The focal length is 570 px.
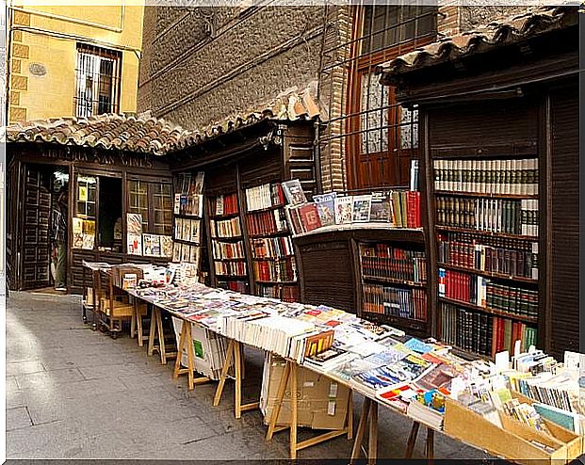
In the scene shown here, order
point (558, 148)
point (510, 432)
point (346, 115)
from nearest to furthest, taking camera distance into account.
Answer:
point (510, 432) → point (558, 148) → point (346, 115)

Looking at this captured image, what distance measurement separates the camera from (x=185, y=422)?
12.5 feet

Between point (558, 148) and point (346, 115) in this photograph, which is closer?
point (558, 148)

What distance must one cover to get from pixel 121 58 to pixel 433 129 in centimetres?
1023

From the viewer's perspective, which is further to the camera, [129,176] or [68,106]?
[68,106]

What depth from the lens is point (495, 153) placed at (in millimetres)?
4258

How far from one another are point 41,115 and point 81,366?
8465 mm

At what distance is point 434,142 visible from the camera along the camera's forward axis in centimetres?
471

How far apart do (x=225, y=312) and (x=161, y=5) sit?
10.1m

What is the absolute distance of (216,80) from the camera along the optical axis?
9461 millimetres

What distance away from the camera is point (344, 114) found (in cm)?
656

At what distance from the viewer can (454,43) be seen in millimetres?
4086

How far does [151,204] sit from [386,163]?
512 centimetres

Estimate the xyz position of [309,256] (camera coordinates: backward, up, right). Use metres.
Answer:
(-6.38, -0.27, 0.19)

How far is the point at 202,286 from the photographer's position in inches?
235

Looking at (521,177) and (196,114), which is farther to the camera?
(196,114)

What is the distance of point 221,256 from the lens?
857 centimetres

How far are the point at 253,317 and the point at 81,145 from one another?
20.1 feet

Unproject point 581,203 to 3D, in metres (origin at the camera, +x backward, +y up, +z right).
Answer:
(-3.71, 0.19, 1.89)

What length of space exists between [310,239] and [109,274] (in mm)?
2277

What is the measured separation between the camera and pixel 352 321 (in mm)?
3719

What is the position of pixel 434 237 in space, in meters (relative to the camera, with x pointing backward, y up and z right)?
(-4.78, -0.04, 1.20)

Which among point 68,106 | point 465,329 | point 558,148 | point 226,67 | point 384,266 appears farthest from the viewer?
point 68,106
